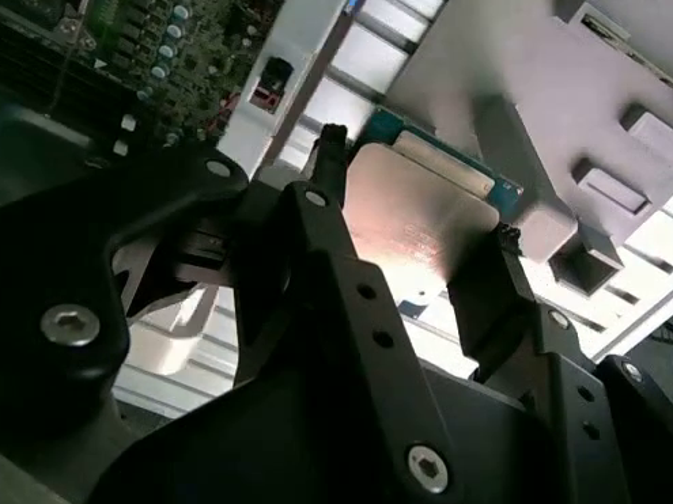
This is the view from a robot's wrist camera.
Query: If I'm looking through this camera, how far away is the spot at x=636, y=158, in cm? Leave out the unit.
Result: 36.2
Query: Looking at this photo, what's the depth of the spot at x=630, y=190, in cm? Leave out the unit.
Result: 36.8
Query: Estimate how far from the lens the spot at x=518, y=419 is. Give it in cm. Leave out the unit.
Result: 8.6
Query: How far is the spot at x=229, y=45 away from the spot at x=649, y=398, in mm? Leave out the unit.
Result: 302
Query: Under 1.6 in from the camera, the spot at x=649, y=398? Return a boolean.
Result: false
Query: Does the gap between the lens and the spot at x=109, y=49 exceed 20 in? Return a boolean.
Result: false
